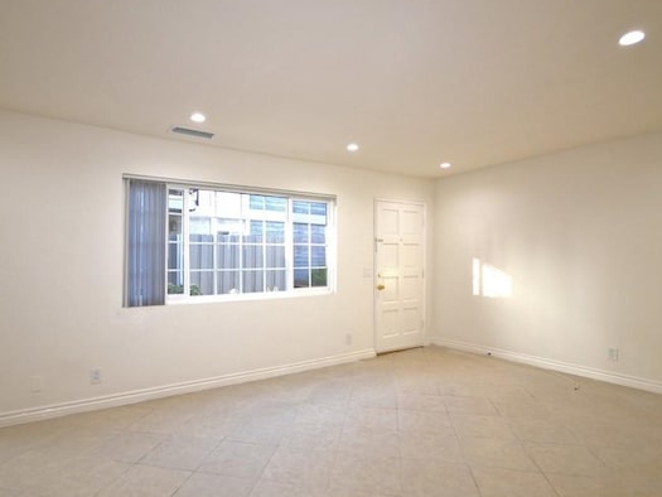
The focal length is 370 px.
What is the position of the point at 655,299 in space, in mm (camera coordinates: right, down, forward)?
(3149, 502, 3858)

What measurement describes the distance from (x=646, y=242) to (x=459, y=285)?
212 cm

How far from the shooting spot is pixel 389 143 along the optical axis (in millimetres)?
3934

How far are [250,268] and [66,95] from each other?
2326 millimetres

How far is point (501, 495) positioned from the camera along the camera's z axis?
2.16m

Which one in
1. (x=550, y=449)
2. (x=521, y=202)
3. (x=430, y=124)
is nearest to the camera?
(x=550, y=449)

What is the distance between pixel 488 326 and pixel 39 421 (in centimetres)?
509

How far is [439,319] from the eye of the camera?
18.9 feet

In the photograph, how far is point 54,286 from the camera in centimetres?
295

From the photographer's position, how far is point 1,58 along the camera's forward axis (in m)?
2.08

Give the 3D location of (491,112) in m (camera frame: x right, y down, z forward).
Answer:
(1.31, -1.12, 3.17)

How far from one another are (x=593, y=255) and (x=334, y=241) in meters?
2.85

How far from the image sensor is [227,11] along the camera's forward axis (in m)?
1.79

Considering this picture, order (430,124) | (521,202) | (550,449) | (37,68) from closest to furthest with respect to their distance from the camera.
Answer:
(37,68) < (550,449) < (430,124) < (521,202)

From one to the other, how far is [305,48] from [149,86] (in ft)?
3.91

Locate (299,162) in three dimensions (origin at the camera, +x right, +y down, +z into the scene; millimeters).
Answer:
(-398, -1047, 4449)

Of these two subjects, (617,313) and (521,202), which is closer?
(617,313)

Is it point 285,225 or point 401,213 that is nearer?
point 285,225

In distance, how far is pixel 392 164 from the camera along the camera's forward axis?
191 inches

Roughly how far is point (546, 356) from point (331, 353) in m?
2.57

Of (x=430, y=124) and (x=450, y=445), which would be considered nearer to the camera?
(x=450, y=445)

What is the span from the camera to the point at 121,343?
326cm

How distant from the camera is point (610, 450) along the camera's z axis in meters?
2.69
